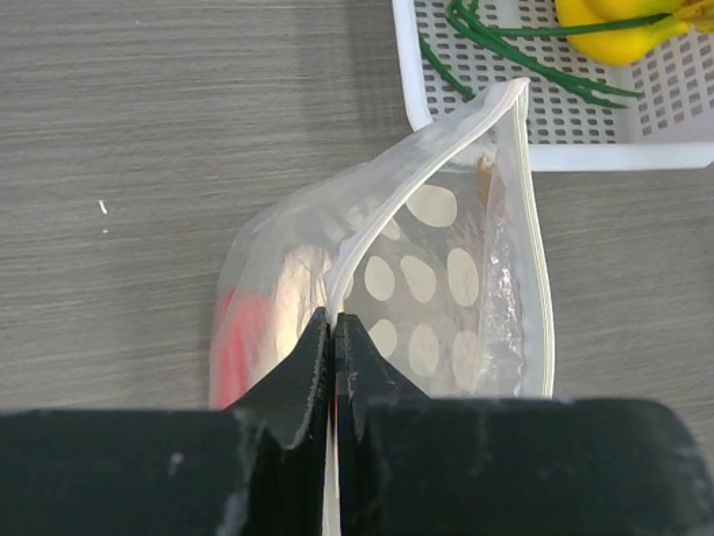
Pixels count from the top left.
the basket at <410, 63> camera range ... 0.315 metres
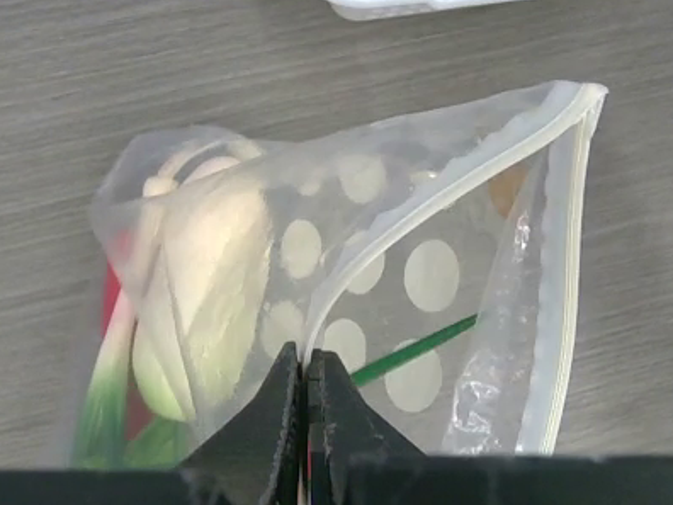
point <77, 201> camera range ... 0.366 metres
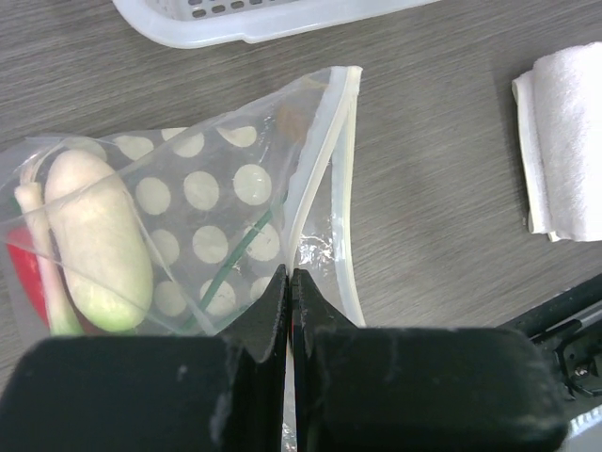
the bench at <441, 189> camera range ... 0.360 metres
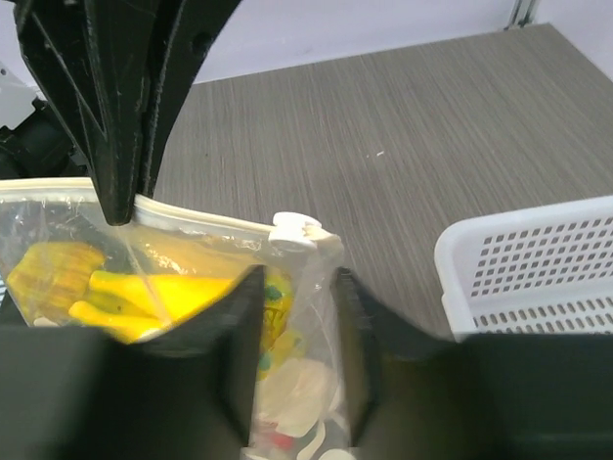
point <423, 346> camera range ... 0.072 metres
